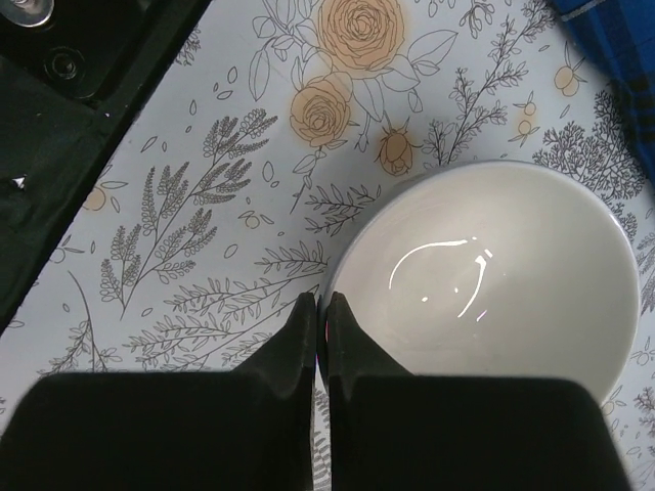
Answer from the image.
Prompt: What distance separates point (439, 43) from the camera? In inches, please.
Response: 7

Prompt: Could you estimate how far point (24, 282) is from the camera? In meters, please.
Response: 0.17

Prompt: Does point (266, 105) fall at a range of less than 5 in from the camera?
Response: nope

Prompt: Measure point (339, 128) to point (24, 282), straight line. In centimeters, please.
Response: 15

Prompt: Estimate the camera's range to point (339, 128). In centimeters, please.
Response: 18

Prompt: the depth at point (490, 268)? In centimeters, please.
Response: 18

